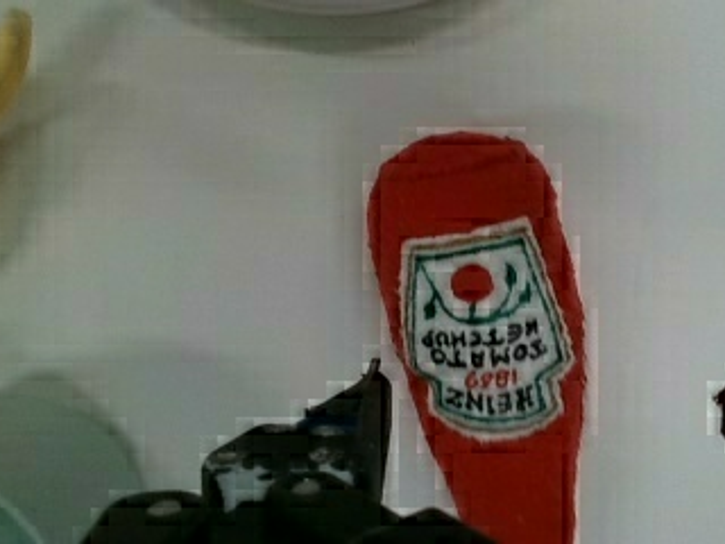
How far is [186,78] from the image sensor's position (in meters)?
0.289

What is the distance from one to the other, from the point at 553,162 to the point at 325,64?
101 millimetres

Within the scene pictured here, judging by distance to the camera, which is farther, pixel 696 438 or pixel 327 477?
pixel 696 438

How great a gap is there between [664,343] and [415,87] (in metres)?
0.140

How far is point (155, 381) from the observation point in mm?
282

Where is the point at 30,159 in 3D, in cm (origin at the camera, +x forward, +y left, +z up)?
(29.2, 13.2, 4.5)

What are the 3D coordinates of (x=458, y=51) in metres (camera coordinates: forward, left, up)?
(0.278, -0.039, 0.089)

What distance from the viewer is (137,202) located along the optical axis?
0.287 metres

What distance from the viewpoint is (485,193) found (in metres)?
0.238

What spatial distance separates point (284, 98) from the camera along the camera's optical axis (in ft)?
0.941

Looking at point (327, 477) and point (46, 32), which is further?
point (46, 32)

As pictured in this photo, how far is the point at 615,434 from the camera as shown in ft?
0.848

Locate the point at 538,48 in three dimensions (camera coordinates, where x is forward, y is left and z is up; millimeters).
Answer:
(272, -69, 88)

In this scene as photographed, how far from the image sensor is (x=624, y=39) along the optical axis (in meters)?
0.268

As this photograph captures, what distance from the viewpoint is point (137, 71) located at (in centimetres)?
29.0

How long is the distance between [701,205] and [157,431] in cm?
22.9

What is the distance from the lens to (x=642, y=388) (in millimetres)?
259

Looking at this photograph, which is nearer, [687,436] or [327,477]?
[327,477]

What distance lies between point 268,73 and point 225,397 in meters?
0.131

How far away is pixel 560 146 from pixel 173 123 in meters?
0.155

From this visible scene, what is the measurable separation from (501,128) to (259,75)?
10.0 centimetres
